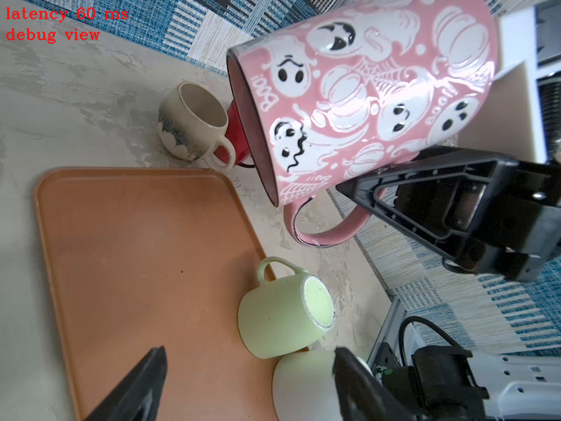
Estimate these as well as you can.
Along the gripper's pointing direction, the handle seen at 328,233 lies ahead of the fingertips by 3.3 inches.
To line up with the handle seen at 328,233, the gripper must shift right.
